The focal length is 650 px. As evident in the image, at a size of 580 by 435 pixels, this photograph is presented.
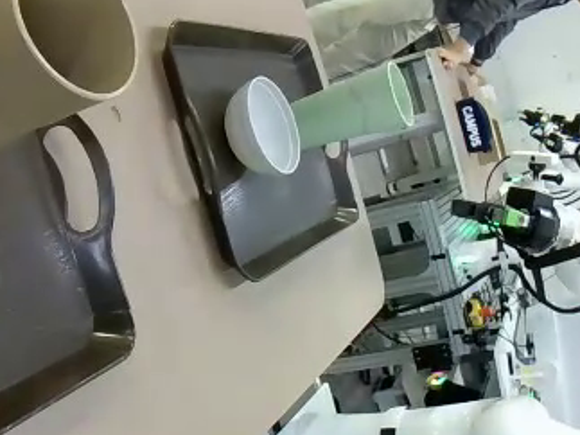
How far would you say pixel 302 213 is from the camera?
86.6cm

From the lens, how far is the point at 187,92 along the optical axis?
68.4cm

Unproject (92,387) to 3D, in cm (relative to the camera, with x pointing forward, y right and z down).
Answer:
(47.1, -15.1, 12.8)

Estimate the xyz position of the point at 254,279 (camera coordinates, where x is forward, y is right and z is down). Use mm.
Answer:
(670, -37, 63)

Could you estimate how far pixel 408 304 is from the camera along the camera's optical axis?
8.293 ft

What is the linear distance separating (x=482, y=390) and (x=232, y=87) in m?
2.37

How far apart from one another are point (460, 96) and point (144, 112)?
202.4 centimetres

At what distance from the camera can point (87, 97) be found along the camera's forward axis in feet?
0.97

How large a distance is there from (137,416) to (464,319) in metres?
2.09

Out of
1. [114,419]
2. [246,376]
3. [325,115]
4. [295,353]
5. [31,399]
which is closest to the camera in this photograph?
[31,399]

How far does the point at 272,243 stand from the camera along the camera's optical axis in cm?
77.3

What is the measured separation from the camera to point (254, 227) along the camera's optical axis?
2.428 feet

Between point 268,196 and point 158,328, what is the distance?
0.28 metres

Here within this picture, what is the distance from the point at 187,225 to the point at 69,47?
0.990ft

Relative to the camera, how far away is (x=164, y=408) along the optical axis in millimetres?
539

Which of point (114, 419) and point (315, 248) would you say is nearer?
point (114, 419)

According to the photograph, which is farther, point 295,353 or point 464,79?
point 464,79

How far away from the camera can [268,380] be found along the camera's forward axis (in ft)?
2.31

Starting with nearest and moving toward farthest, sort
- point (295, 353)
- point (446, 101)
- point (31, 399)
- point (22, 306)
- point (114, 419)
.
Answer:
1. point (31, 399)
2. point (22, 306)
3. point (114, 419)
4. point (295, 353)
5. point (446, 101)

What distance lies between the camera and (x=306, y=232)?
2.791 ft

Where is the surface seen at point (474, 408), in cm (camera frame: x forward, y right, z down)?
(91.5, 27.9, 27.8)

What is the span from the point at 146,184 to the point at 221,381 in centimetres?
20.6

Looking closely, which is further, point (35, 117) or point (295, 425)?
point (295, 425)
